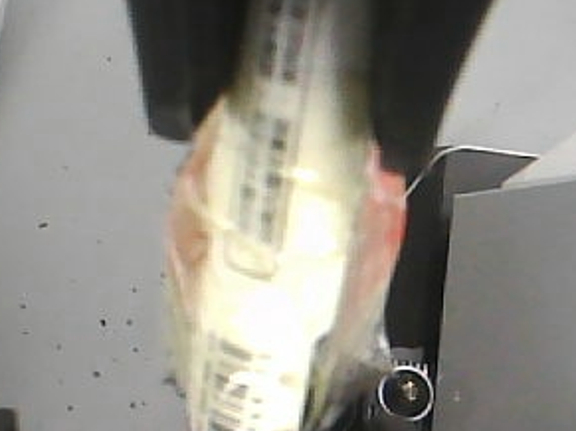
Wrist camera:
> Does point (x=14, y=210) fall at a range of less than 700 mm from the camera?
no
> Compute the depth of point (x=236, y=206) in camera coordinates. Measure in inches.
3.8 in
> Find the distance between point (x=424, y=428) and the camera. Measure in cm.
85.1 cm
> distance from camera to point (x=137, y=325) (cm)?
103.6 cm
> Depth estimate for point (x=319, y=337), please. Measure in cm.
10.6 cm
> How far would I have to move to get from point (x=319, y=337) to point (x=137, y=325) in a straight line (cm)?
95.0 cm
